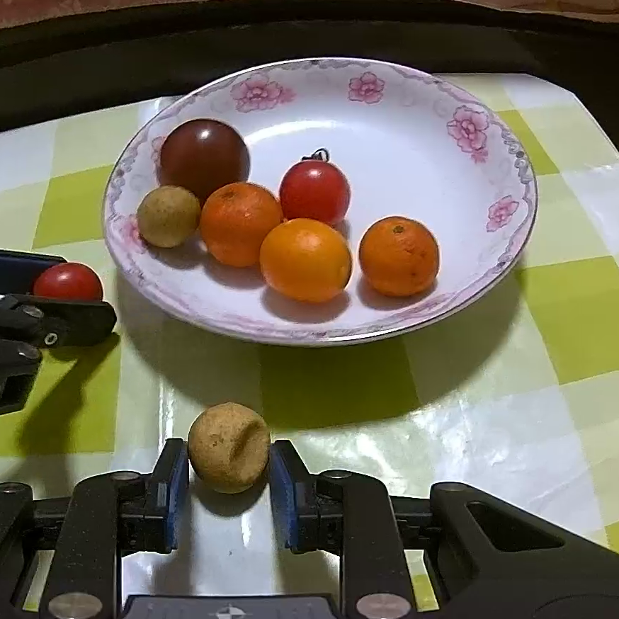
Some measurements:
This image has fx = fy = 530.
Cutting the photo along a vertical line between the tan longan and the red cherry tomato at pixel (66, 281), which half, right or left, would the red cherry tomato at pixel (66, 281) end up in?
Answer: left
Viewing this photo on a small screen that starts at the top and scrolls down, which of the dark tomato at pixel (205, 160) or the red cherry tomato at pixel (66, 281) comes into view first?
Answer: the dark tomato
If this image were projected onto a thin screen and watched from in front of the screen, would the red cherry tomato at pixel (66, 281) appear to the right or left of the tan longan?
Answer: left
